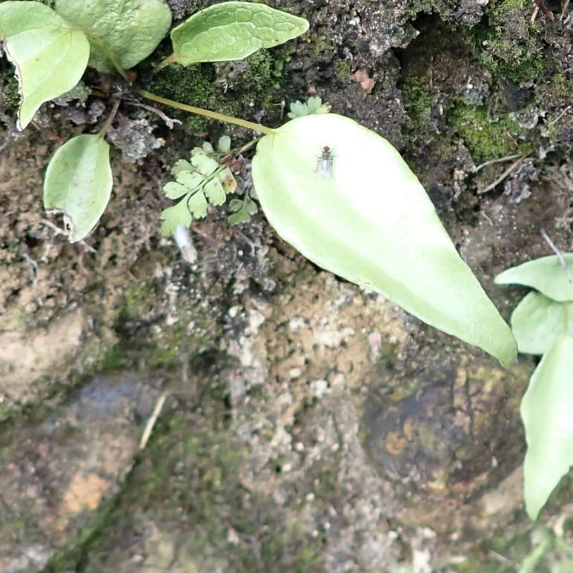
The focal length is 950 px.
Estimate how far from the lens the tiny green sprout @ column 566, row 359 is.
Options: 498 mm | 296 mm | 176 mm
176 mm
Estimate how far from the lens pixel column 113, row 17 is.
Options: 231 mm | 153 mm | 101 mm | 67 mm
153 mm
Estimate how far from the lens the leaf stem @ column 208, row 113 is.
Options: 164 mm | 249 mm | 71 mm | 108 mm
164 mm
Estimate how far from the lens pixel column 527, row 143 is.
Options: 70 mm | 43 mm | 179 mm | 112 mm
179 mm
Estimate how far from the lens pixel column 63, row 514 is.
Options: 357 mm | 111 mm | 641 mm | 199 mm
199 mm
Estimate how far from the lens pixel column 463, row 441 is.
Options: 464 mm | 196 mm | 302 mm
196 mm
